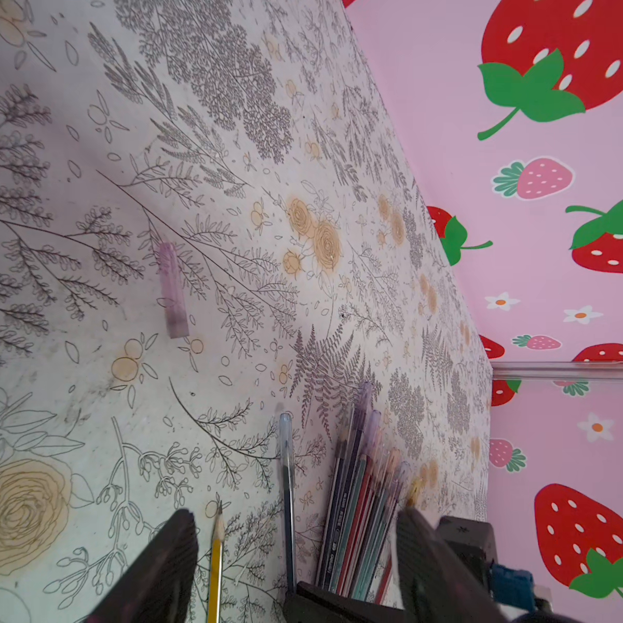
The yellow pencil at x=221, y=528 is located 128 mm from the end effector's fingertips.
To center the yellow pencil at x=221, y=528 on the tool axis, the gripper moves 45 mm to the left and 100 mm down.
